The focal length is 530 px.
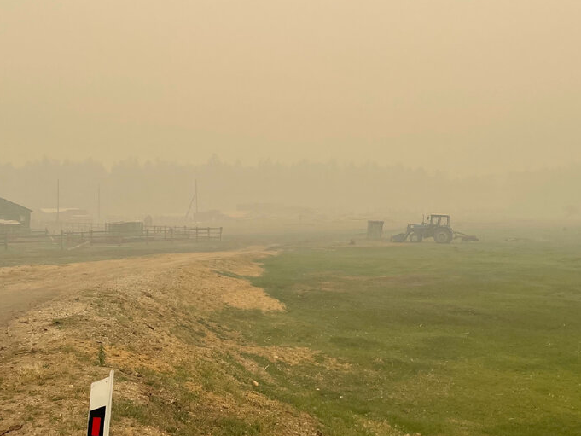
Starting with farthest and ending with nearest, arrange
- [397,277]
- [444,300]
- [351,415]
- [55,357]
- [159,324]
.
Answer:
[397,277]
[444,300]
[159,324]
[351,415]
[55,357]

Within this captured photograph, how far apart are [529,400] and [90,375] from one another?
1604cm

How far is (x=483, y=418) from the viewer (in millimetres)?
19436

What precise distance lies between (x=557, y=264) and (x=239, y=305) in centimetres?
4328

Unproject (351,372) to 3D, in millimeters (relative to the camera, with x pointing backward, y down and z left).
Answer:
(-23413, 6609, -2543)

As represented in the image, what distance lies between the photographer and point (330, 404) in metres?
19.5

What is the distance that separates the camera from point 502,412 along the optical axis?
1996 centimetres

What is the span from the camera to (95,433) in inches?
306

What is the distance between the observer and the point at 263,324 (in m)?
30.3

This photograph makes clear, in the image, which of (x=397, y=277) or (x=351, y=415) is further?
(x=397, y=277)

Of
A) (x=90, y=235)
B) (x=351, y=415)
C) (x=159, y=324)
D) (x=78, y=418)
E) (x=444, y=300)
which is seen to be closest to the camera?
(x=78, y=418)

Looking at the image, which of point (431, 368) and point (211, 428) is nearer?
point (211, 428)

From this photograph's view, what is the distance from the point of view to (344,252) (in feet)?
235

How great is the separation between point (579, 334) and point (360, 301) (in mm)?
13289

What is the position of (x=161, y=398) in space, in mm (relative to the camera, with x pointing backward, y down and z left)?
(-14259, 4843, 3481)

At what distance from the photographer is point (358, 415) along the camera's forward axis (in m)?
18.9

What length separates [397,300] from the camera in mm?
39300

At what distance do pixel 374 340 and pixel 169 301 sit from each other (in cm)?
1101

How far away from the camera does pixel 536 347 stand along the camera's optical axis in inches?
1104

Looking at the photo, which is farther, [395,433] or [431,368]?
[431,368]

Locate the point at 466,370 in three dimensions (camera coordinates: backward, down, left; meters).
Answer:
(-24.40, 6.69, -7.61)

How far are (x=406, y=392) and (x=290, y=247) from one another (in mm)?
58506

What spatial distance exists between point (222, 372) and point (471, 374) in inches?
449
